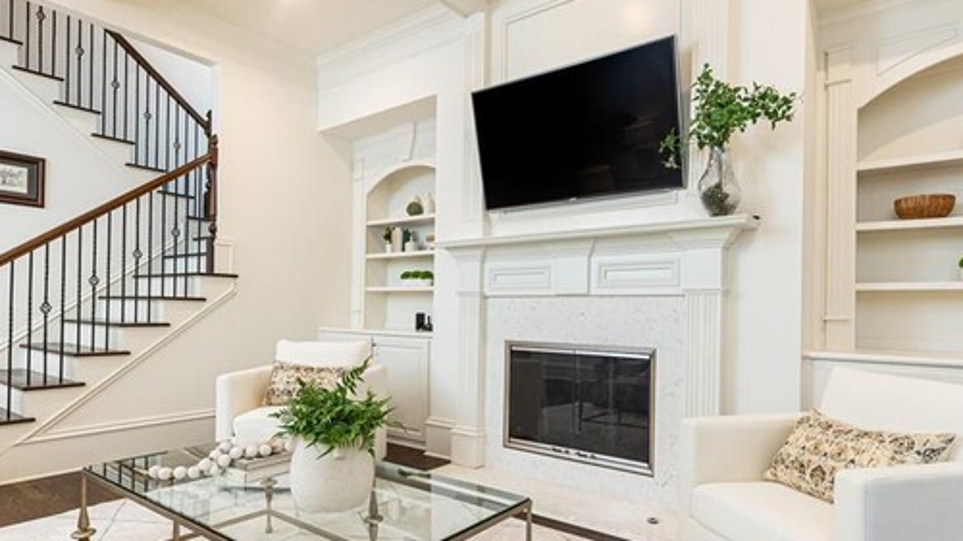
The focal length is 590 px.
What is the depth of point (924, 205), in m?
2.750
